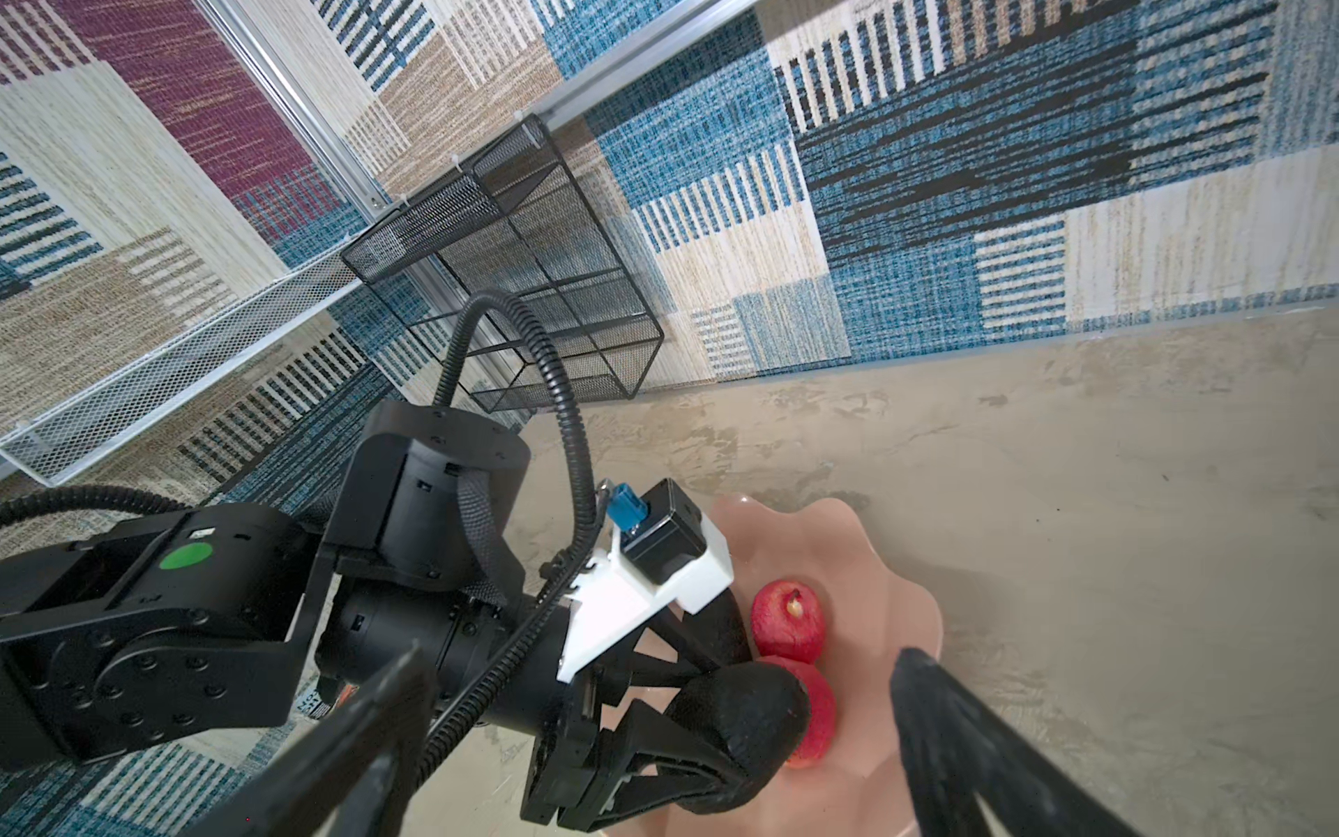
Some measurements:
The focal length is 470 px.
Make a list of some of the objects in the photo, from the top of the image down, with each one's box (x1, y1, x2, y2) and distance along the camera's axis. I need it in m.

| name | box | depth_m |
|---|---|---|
| black wire basket | [341, 116, 664, 412] | 0.674 |
| pink scalloped plate | [602, 495, 943, 837] | 0.324 |
| red apple | [750, 580, 826, 663] | 0.326 |
| red apple | [760, 656, 836, 769] | 0.279 |

